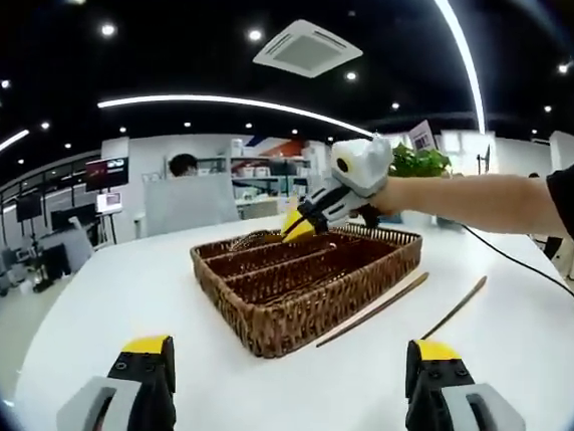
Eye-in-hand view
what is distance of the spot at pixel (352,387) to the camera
10.9 cm

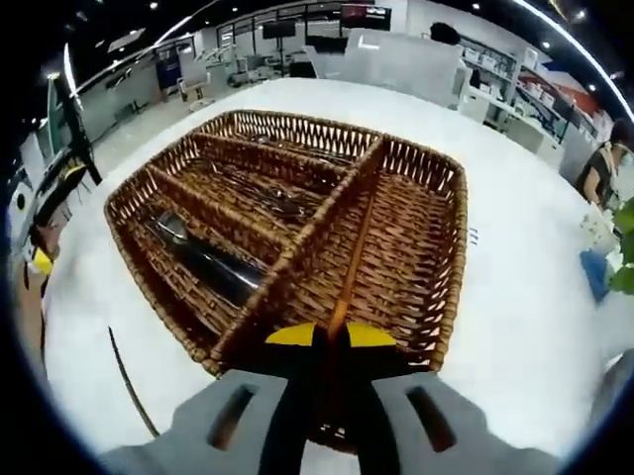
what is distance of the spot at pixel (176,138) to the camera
34.1 cm

